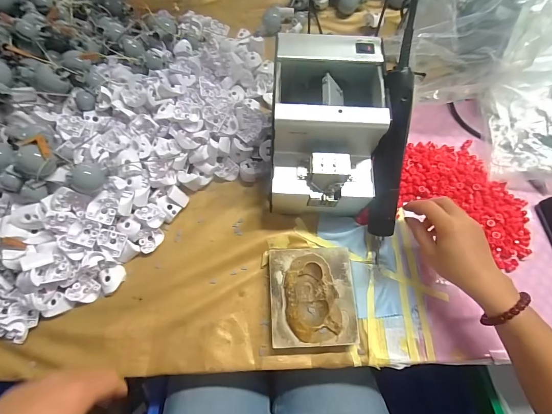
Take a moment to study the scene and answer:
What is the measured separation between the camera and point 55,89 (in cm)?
39.6

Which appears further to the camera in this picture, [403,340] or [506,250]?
[506,250]

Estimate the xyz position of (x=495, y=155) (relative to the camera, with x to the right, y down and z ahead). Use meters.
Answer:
(0.355, -0.083, 0.474)

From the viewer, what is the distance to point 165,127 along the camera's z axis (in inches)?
16.35

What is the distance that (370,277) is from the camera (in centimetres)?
39.5

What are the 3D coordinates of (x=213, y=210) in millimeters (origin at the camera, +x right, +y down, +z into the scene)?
(-90, 6, 424)

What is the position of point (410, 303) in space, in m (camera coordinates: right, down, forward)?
(0.177, 0.127, 0.385)

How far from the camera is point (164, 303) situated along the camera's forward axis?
0.376 metres

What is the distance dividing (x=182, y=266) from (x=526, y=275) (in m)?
0.477

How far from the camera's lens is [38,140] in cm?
33.0

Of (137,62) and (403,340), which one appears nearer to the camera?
(403,340)

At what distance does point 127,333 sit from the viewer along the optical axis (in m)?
0.359

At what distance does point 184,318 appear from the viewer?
1.216 ft

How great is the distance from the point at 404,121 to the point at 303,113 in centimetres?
13.2

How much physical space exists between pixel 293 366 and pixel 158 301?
18.8 centimetres

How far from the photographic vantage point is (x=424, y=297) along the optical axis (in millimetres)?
387

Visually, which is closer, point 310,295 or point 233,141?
point 310,295

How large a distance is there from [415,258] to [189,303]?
1.011ft

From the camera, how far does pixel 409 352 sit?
366 millimetres

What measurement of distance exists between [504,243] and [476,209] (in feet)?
0.191

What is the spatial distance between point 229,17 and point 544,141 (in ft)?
1.917
